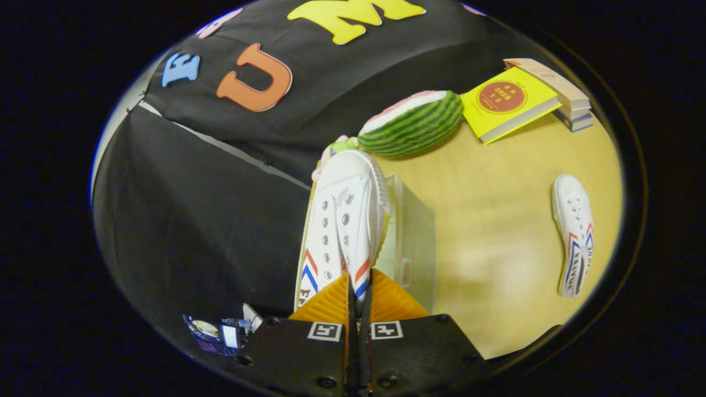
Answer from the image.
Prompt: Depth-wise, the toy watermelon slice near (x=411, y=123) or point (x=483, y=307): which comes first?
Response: point (x=483, y=307)

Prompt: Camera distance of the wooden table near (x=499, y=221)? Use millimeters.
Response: 234

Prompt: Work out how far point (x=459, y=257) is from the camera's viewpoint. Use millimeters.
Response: 259

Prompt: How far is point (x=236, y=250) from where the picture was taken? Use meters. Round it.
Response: 0.75

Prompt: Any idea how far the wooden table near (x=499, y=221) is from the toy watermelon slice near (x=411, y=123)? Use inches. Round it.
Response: 11

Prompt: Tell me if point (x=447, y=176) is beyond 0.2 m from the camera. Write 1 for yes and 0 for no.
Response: 1

